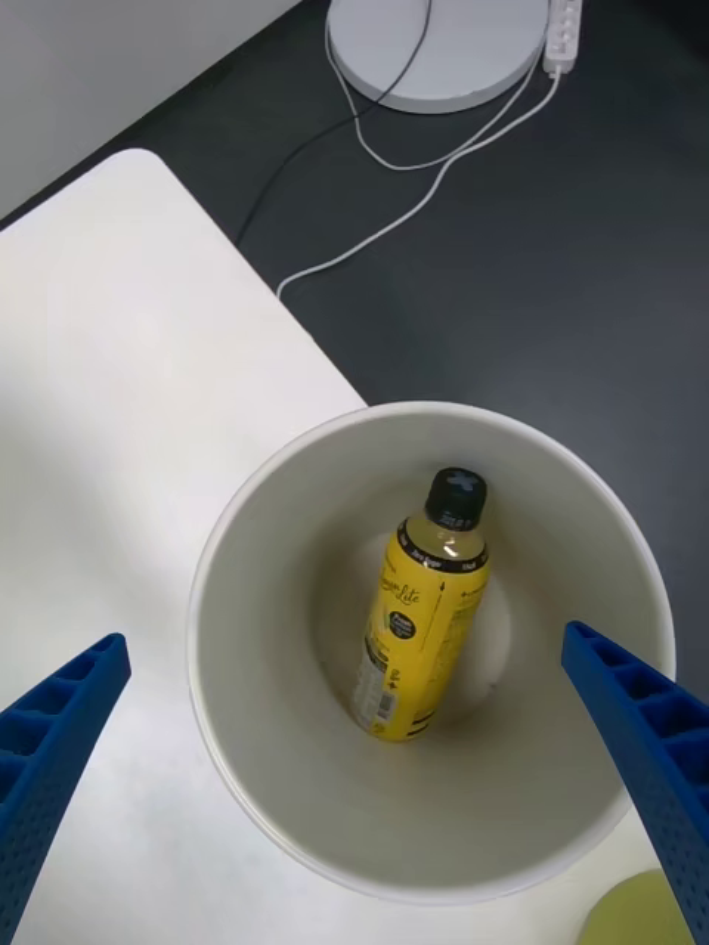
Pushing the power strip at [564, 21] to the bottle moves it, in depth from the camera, closer
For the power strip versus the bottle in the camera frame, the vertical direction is up.
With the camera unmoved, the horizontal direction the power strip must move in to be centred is left.
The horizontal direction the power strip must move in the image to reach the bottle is left.
